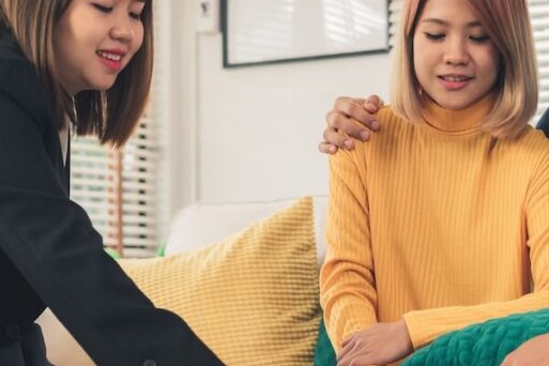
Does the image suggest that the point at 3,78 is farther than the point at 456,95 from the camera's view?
No

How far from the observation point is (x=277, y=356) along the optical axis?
249 cm

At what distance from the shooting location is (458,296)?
73.3 inches

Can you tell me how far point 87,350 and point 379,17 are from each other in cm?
240

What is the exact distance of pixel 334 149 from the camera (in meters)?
1.99

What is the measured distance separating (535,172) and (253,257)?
0.89 metres

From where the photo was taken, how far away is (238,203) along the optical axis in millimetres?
2888

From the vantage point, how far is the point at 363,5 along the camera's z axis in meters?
3.67

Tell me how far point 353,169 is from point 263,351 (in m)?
0.66

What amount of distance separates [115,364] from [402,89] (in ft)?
2.59

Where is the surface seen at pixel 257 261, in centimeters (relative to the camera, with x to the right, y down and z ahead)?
(-4, 17, 256)

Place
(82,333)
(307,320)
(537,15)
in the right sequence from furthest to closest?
1. (537,15)
2. (307,320)
3. (82,333)

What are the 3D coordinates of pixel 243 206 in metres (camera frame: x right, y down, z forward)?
(-0.08, 0.06, 2.89)

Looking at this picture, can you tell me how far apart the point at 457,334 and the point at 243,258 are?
1064 millimetres

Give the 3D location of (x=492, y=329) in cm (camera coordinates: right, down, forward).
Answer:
(29, 19, 152)

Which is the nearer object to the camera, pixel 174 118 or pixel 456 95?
pixel 456 95

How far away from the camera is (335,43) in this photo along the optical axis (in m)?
3.71

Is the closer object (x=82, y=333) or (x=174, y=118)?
(x=82, y=333)

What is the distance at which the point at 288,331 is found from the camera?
2509mm

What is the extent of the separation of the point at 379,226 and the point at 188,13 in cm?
222

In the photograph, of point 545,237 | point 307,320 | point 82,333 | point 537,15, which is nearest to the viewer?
point 82,333

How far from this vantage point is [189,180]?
4006mm

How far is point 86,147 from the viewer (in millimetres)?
3795
